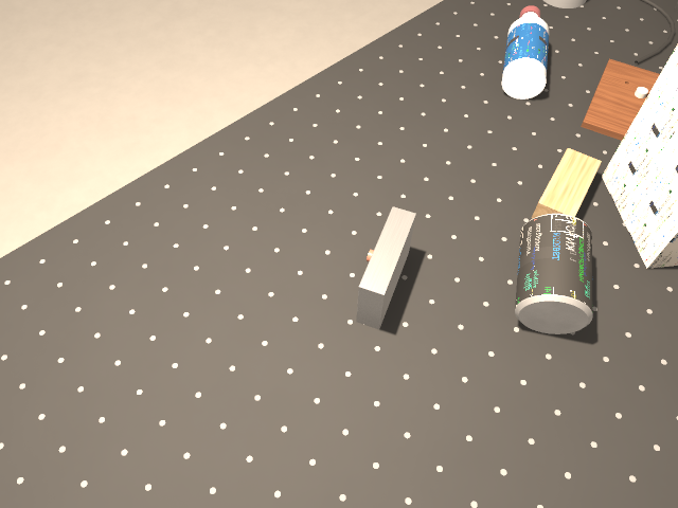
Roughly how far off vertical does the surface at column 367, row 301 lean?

0 degrees

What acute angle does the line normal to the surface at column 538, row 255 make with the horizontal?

49 degrees

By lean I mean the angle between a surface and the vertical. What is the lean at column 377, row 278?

90 degrees

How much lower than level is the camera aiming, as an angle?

56 degrees

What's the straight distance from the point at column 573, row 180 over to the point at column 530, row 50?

21.2 centimetres

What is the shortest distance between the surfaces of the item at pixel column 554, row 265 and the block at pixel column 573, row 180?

3.1 centimetres

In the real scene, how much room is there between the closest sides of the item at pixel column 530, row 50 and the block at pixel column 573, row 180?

11.7 centimetres

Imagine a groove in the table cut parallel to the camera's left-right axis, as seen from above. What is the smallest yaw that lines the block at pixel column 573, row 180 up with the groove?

59 degrees

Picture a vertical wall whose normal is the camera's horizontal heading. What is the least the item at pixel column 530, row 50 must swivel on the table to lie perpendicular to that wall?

13 degrees

